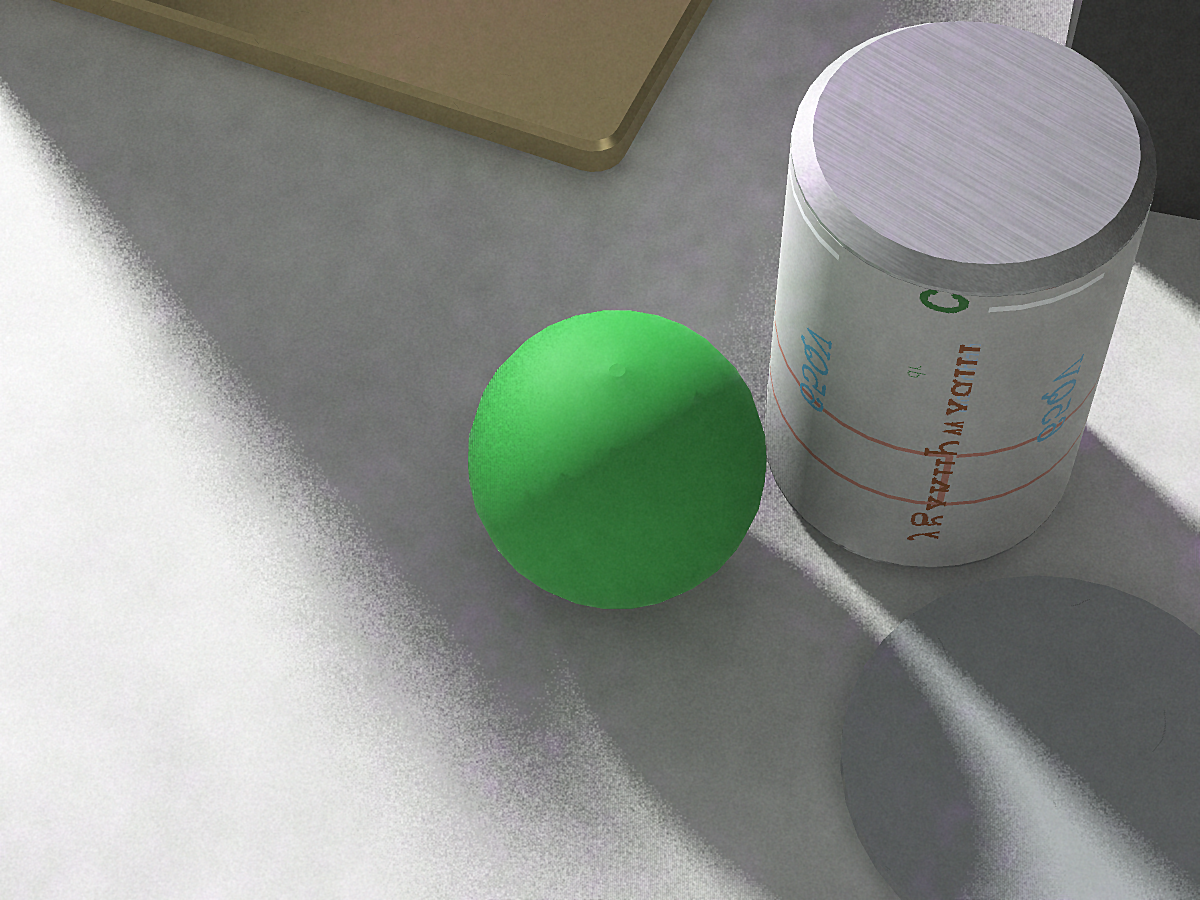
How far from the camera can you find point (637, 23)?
61.0 cm

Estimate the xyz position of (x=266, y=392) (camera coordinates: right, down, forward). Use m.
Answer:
(-0.082, -0.014, 0.555)

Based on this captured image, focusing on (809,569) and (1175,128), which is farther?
(1175,128)

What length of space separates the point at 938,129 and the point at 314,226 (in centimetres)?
19.3

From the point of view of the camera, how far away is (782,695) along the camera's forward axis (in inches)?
19.93

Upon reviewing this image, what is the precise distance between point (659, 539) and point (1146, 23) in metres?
0.18

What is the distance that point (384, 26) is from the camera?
61.0 cm

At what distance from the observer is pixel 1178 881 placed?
0.48m

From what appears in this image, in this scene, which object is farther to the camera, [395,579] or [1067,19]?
[1067,19]

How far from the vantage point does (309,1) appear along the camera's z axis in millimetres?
615

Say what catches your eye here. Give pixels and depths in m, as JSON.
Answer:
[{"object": "can", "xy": [949, 287], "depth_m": 0.437}]

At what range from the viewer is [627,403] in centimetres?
47.1

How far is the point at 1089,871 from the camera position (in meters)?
0.48

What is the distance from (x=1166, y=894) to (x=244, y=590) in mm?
217

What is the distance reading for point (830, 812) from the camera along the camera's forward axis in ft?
1.61

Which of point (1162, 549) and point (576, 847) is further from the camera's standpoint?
point (1162, 549)

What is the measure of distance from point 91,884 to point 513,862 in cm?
9.0

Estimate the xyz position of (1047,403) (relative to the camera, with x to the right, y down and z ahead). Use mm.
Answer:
(94, -10, 475)
